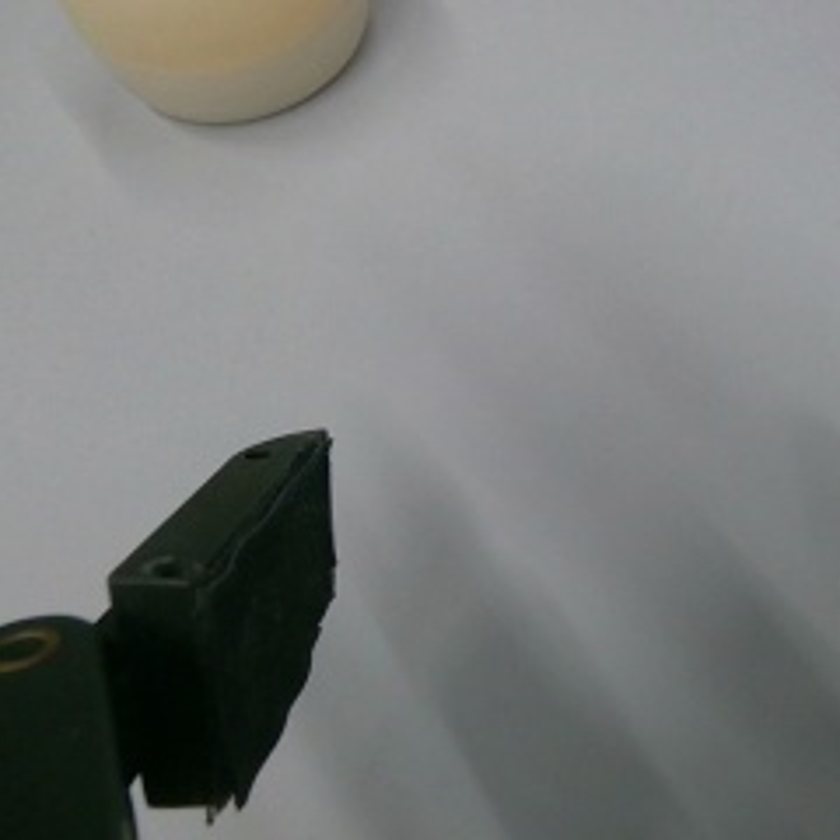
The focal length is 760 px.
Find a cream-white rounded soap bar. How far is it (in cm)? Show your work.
Pixel: (222, 61)
Opposite edges: (106, 61), (348, 61)
Span in pixels = 348 − 106 = 242 px
Actual span ≈ 5.0 cm
Depth = focal length × actual span / span in pixels = 760 × 5.0 / 242 = 15.7 cm
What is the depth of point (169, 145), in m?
0.173
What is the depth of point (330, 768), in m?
0.114
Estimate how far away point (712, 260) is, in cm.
14.5
